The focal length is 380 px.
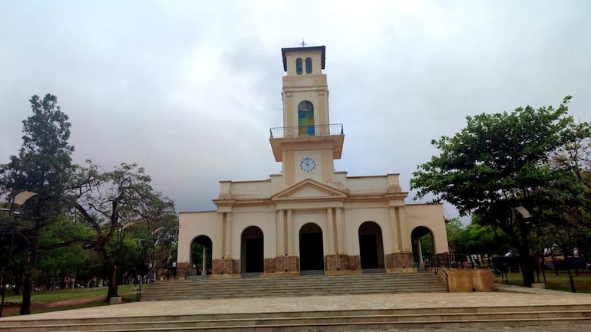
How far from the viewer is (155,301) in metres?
16.8

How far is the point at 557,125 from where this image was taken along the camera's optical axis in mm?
15203

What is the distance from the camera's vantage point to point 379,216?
75.4ft

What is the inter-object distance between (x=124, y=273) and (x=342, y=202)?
36587mm

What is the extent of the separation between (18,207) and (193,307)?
10.1 m

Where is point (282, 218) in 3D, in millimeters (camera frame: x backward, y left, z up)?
(-22562, 805, -3176)

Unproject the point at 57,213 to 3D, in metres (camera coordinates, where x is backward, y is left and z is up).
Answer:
(-16.30, 10.32, -2.06)

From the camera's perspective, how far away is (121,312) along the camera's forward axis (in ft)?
37.4

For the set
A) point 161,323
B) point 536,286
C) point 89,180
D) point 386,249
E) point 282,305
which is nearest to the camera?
point 161,323

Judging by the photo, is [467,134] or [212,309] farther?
[467,134]

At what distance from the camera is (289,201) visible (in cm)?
2273

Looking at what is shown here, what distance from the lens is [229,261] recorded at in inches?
877

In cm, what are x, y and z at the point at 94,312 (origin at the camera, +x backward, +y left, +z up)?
(-1178, 631, -459)

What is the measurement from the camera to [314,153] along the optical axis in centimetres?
2447

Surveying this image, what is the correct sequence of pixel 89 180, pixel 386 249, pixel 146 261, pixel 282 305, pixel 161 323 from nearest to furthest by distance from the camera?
pixel 161 323 → pixel 282 305 → pixel 89 180 → pixel 386 249 → pixel 146 261

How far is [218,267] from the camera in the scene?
22.2 meters

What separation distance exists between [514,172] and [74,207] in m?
19.7

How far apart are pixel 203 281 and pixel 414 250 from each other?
29.8 m

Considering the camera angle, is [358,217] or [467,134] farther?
[358,217]

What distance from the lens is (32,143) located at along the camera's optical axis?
1644cm

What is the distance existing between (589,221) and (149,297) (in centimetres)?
1920

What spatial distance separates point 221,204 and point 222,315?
1380 centimetres
